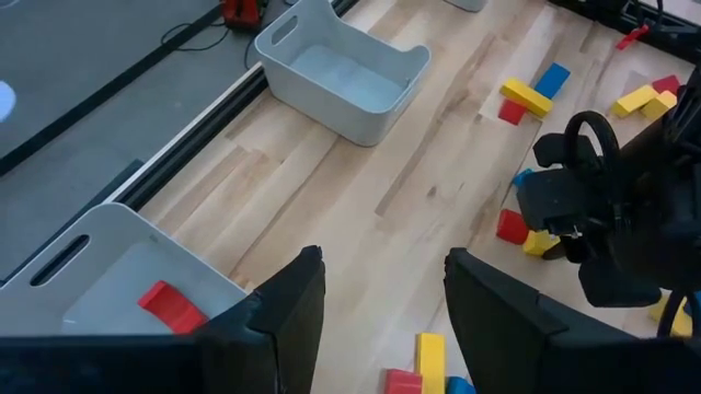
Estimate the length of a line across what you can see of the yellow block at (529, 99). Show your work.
True span ≈ 7.5 cm
Edges: (503, 83), (548, 110)
Span in pixels = √((548 - 503)² + (110 - 83)²) = 52 px
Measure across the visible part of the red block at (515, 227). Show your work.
True span ≈ 3.6 cm
Edges: (498, 222), (527, 231)
Span in pixels = √((527 - 498)² + (231 - 222)²) = 30 px
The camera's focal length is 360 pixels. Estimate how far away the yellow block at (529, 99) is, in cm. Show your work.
Distance = focal length × true span / span in pixels = 360 × 7.5 / 52 = 51.9 cm
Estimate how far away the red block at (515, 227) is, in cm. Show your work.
Distance = focal length × true span / span in pixels = 360 × 3.6 / 30 = 43.2 cm
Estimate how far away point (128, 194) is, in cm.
40.8
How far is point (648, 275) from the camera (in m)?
0.25
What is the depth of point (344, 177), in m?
0.45
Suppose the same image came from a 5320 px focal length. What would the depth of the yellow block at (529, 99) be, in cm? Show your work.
Distance = focal length × true span / span in pixels = 5320 × 7.5 / 52 = 767.3 cm
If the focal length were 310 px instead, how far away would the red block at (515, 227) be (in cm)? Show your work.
Distance = focal length × true span / span in pixels = 310 × 3.6 / 30 = 37.2 cm
